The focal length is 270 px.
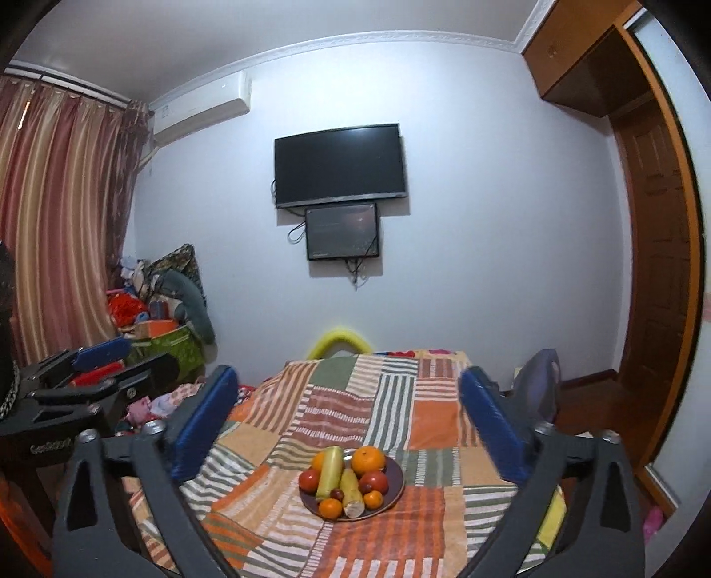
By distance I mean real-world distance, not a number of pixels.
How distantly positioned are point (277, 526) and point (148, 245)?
83.19 inches

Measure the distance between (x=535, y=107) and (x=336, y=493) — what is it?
2153 millimetres

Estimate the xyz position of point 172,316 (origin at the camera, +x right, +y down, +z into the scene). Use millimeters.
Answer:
(-1094, 138, 1467)

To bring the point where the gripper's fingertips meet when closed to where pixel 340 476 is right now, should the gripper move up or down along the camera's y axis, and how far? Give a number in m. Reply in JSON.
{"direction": "down", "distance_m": 0.281}

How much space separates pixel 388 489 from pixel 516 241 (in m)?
1.463

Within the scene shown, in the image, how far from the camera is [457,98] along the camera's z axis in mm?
1259

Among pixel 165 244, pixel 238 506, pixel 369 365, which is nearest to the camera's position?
pixel 238 506

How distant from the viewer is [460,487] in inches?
14.66

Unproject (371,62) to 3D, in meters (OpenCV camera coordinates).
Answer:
(0.156, -1.492, 1.291)

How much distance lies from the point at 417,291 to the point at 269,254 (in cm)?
87.5

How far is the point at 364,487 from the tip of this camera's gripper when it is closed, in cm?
38.2

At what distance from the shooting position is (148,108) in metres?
1.442

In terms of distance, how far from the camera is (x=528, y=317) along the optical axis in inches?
54.93

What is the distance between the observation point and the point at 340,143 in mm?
1349

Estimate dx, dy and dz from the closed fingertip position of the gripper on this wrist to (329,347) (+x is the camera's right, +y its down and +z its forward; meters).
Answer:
(-0.101, 0.263, 1.429)

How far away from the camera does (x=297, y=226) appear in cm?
151.9

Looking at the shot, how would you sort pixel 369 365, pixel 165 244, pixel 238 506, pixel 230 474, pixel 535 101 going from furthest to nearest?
pixel 165 244, pixel 535 101, pixel 369 365, pixel 230 474, pixel 238 506

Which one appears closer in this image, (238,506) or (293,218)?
(238,506)

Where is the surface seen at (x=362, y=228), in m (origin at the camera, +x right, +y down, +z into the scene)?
(0.077, -0.340, 1.392)

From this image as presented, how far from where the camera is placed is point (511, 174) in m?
1.290

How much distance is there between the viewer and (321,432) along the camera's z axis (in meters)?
0.607

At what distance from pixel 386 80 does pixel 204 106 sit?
120.1 centimetres

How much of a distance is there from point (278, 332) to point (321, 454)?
4.008 ft

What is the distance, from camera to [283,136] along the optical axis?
54.35 inches

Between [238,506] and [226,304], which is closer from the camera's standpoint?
[238,506]

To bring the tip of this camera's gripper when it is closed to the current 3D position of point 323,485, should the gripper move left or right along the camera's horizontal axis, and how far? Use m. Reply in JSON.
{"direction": "left", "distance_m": 0.042}

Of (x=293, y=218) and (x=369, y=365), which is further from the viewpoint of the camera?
(x=293, y=218)
